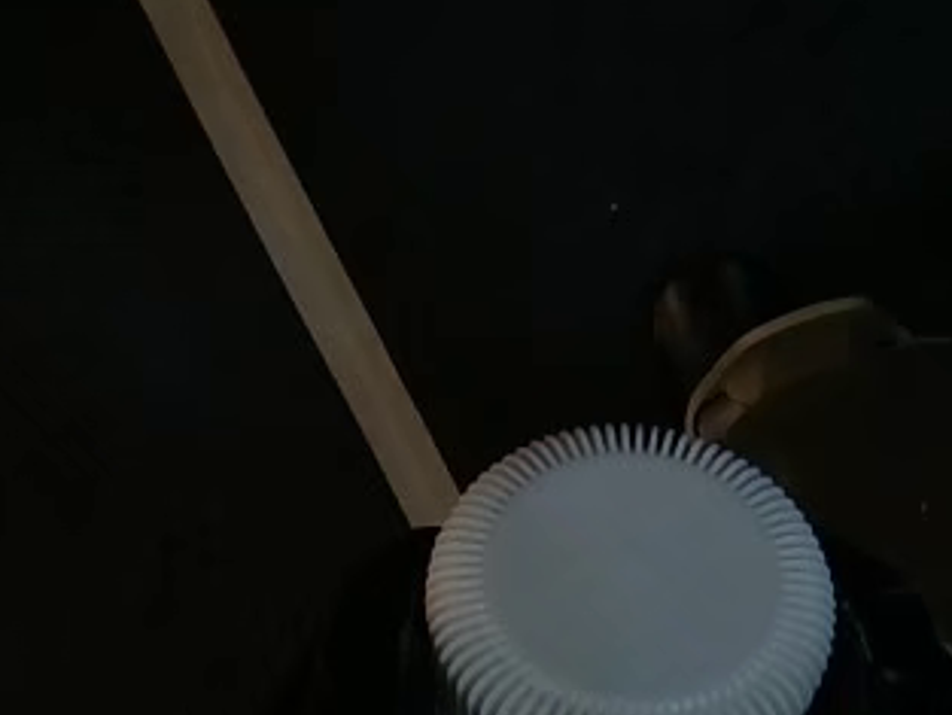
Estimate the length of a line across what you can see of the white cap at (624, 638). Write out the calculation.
Physical size: about 2.6 cm
Edges: (433, 638), (831, 638)
Size in the image = 831 - 433 = 398 px
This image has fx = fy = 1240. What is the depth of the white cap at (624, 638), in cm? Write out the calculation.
Depth = focal length * physical size / size in the image = 1240 * 2.6 / 398 = 8.1 cm
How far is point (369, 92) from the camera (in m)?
0.554
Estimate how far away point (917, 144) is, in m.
0.549
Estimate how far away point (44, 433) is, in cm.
60.1
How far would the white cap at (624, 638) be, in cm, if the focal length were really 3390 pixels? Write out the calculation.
Depth = focal length * physical size / size in the image = 3390 * 2.6 / 398 = 22.1 cm
